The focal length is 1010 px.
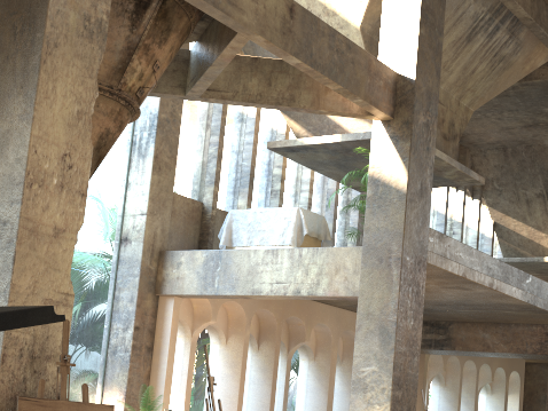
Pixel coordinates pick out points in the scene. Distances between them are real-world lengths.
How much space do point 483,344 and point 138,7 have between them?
11785 millimetres

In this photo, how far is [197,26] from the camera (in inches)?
507

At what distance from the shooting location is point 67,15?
25.1 ft

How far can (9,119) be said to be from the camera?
7.49 metres

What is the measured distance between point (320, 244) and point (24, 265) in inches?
363

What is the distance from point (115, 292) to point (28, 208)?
29.1ft

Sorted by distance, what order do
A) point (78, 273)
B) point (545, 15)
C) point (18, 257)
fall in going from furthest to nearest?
point (78, 273) > point (545, 15) > point (18, 257)

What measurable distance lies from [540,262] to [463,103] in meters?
8.03

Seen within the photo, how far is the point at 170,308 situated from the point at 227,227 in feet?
5.24

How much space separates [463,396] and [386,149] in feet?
43.7

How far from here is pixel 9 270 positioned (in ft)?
23.4

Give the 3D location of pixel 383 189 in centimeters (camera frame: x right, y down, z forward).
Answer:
(147, -21, 1357)

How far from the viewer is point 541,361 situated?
28.0m

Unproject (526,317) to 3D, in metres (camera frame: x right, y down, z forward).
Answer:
(4.69, 2.09, 18.67)

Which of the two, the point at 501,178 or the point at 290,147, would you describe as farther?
the point at 501,178

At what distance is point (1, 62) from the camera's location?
7.69m

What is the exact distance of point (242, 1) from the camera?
10991 mm

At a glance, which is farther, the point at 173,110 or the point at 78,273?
the point at 78,273

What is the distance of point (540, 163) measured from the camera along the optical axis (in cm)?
2525

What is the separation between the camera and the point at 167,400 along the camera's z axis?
15.7 meters

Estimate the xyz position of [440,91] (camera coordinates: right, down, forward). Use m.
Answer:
(3.05, -2.08, 18.64)

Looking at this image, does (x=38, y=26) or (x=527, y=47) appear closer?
(x=38, y=26)

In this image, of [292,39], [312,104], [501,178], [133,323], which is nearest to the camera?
[292,39]
